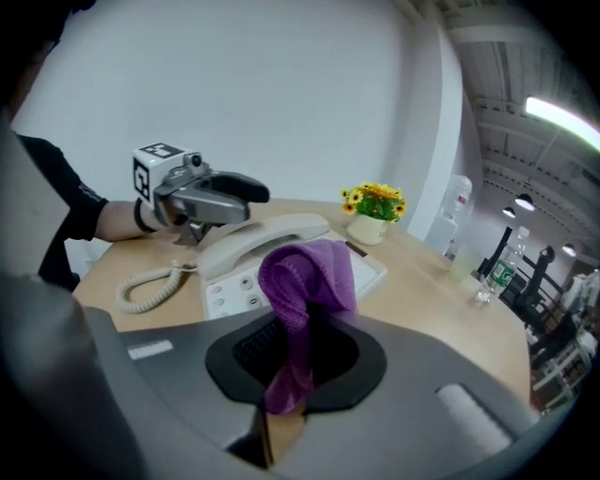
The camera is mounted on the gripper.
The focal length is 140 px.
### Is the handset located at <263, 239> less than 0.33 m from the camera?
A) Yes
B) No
A

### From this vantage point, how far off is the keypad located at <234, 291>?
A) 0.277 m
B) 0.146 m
B

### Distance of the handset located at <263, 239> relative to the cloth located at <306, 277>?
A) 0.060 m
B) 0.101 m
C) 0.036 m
B

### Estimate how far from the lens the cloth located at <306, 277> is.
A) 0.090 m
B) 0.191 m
A

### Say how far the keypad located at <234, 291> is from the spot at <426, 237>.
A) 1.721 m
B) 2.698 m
A

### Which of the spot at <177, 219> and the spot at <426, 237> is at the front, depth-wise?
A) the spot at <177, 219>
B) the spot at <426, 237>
A

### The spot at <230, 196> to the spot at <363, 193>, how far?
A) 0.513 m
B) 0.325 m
B

